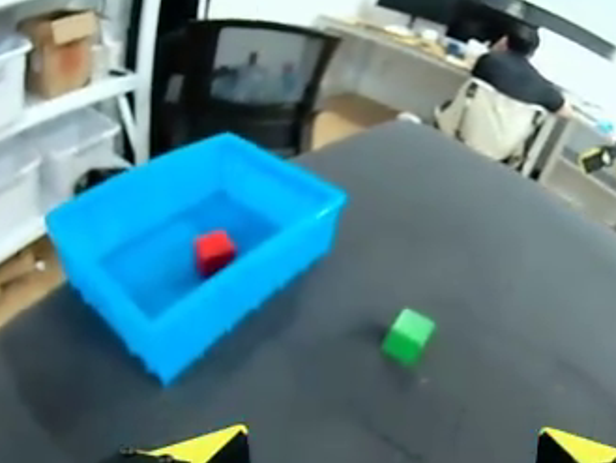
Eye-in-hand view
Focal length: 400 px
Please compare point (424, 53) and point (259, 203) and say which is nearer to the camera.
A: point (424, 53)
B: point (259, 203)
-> B: point (259, 203)
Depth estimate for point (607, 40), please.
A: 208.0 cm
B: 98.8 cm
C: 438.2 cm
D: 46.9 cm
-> A: 208.0 cm
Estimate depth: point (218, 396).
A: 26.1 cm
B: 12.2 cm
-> A: 26.1 cm
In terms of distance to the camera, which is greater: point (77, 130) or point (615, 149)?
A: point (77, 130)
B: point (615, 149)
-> A: point (77, 130)
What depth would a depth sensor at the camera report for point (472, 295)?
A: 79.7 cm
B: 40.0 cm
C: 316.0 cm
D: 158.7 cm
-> B: 40.0 cm
